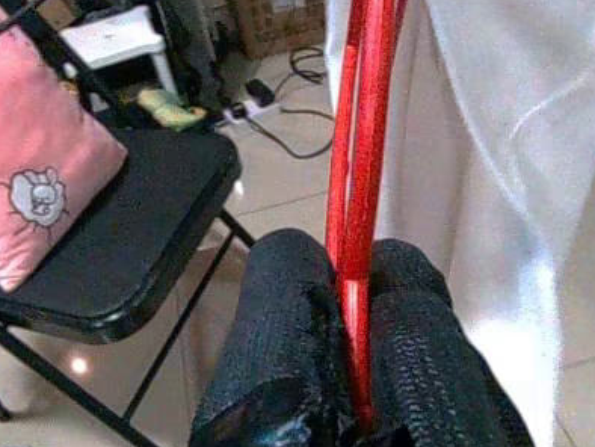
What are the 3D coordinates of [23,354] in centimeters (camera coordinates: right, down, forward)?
(-37.0, 17.6, 82.0)

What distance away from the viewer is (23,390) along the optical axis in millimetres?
1172

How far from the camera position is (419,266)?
0.09 m

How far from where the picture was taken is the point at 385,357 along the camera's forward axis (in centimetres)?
6.8

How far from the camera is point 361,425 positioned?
65 mm

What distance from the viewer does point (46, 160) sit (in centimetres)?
79.4

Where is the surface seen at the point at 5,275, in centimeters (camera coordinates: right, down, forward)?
(-38.0, 6.7, 78.8)

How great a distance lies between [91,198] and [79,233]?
5.7 cm

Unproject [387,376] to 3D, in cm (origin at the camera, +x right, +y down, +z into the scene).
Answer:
(1.0, 1.6, 6.5)

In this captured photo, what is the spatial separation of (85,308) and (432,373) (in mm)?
748

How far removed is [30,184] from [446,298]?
2.585ft

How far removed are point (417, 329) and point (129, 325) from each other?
2.369 ft

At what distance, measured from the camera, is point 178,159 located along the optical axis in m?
0.94

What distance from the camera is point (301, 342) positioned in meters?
0.07

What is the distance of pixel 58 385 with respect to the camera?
2.752 ft

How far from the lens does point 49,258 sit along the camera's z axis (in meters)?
0.83

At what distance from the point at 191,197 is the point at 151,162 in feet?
0.38

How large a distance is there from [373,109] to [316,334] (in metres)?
0.03
